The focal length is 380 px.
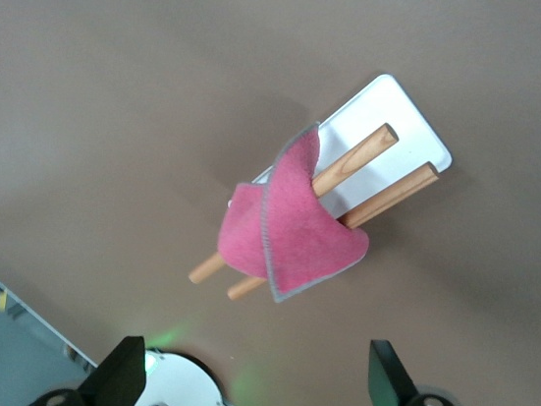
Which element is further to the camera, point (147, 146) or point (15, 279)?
point (15, 279)

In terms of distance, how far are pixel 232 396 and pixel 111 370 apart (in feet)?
1.913

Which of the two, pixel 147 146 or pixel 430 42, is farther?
pixel 147 146

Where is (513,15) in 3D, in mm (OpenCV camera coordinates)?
(191, -147, 295)

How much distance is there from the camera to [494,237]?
363 millimetres

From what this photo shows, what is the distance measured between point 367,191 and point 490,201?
115mm

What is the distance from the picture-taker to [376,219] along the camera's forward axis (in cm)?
40.7

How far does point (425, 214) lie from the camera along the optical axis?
38.3 centimetres

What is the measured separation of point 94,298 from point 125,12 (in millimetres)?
488

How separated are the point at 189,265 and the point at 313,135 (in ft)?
0.996

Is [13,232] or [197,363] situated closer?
[197,363]

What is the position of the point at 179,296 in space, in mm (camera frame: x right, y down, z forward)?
(-142, 145, 590)

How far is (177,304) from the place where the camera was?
23.59 inches

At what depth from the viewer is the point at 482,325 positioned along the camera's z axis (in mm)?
403

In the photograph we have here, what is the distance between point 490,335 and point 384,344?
0.343 metres

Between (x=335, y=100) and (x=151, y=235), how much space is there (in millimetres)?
336

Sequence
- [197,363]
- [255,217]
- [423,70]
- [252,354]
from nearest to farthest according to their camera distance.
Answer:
[255,217]
[423,70]
[252,354]
[197,363]

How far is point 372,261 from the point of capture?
42.8 centimetres

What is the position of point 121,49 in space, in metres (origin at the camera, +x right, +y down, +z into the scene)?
(-0.175, -0.179, 0.455)

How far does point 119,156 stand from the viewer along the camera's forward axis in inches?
20.70

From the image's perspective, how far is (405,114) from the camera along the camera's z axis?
0.348m

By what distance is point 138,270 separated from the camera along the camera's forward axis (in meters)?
0.606

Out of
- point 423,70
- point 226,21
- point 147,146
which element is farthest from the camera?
point 147,146
